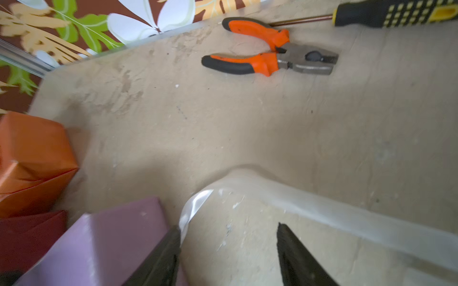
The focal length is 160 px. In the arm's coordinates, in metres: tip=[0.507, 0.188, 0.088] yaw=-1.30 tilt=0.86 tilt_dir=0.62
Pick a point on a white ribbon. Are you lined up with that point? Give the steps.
White ribbon: pixel (321, 207)
Spot straight below the gripper: (255, 221)
Offset right in the picture ≈ 0.060 m
Offset up in the picture ≈ 0.013 m
Picture right, in the arm's axes = (cos(yaw), sin(yaw)) = (cos(-1.30), sin(-1.30)) = (0.267, -0.964)
Picture up, in the arm's axes = (-sin(yaw), cos(yaw)) = (0.964, 0.267)
Move = offset right * picture right + offset up * picture up = 0.060 * (0.267, -0.964) + 0.013 * (0.964, 0.267) = (0.029, -0.054) m
New position = tip + move = (0.507, 0.188) + (0.029, -0.054) = (0.536, 0.134) m
Length of the move = sqrt(0.029^2 + (-0.054)^2) = 0.061 m
Lined up (within 0.02 m)? 0.061 >= 0.02, so no
